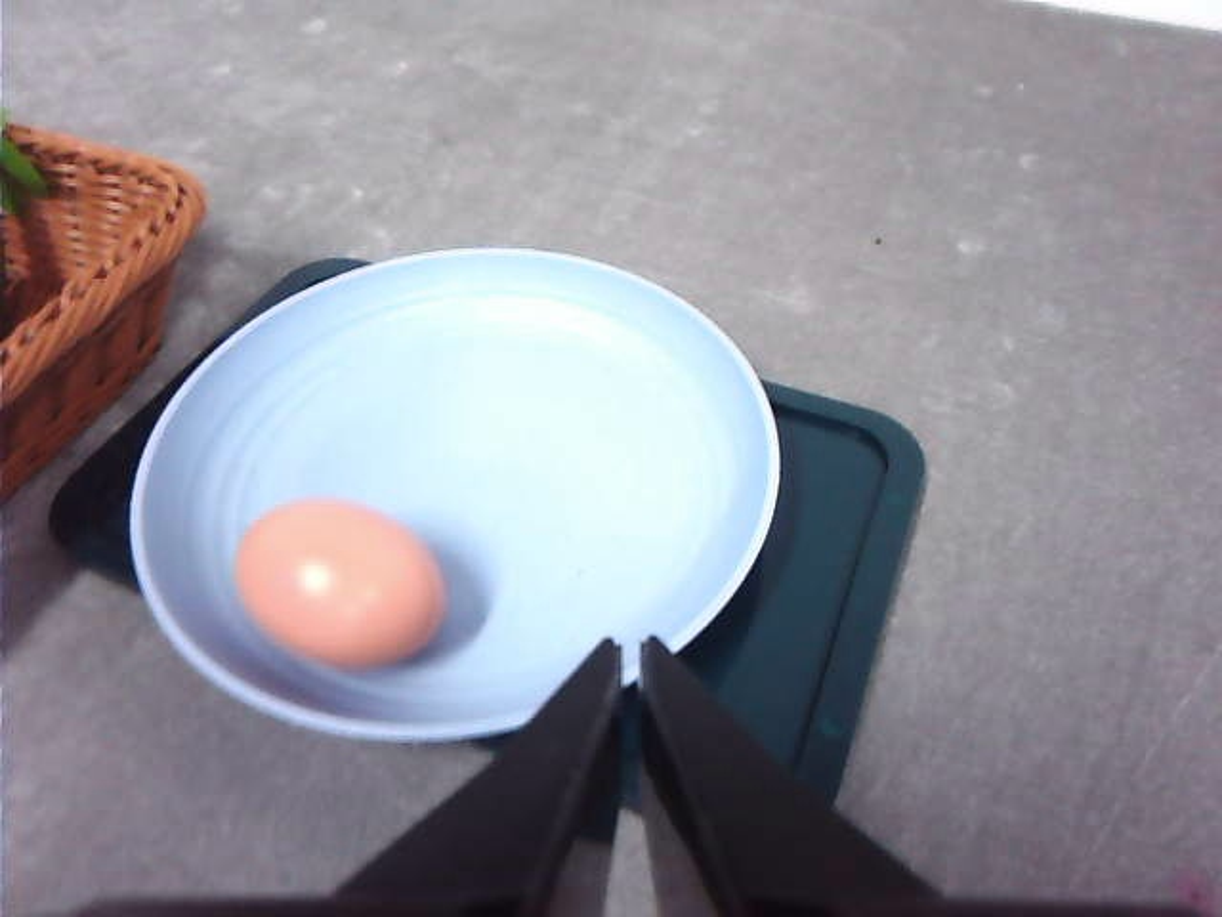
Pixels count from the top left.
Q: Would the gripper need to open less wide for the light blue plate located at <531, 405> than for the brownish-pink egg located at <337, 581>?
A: No.
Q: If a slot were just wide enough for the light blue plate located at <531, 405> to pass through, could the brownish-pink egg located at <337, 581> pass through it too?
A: Yes.
